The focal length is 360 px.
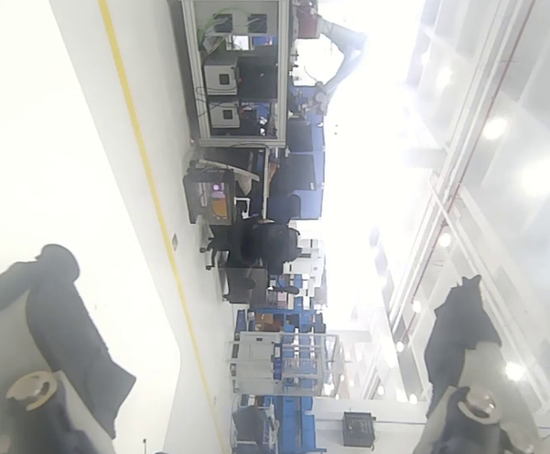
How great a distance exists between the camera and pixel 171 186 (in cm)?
298.9

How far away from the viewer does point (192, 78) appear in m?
3.321

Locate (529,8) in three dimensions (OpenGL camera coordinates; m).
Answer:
(3.938, 3.303, -6.222)

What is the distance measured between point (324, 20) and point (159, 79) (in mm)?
1578

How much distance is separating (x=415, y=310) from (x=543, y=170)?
366.7 centimetres

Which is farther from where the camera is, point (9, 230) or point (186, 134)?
point (186, 134)

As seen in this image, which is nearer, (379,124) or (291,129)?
(291,129)

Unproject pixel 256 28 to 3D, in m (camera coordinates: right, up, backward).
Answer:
(-0.146, 1.549, -3.162)

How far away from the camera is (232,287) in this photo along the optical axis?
16.677ft

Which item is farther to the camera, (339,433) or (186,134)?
(339,433)

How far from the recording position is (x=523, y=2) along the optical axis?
617.8 cm

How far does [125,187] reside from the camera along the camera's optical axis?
2.161m

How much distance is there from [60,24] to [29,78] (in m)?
1.512

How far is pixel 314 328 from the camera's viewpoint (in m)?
6.689

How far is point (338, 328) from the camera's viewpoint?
7.560m

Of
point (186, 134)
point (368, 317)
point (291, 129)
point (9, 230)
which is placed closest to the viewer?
point (9, 230)

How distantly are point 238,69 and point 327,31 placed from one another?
2.786 ft

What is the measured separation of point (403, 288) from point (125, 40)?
734.1cm

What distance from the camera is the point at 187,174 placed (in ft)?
11.002

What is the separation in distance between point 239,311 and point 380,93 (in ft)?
16.906

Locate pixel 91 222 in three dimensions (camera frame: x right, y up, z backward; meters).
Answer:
(-0.254, 0.002, -0.508)

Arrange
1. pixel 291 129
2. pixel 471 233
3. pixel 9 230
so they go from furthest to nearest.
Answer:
pixel 471 233
pixel 291 129
pixel 9 230

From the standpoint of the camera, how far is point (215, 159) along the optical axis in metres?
3.711
